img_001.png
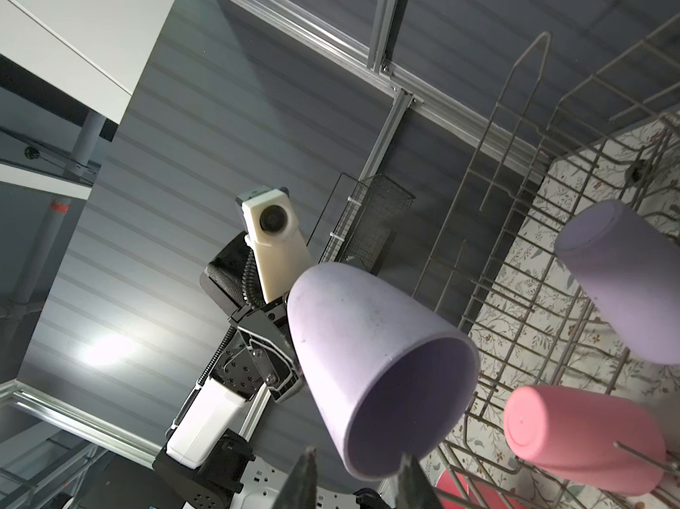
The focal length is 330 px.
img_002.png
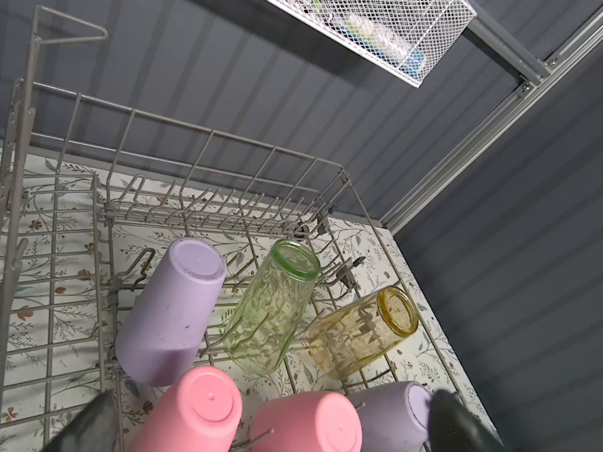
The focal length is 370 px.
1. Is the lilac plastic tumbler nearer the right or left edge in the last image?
left
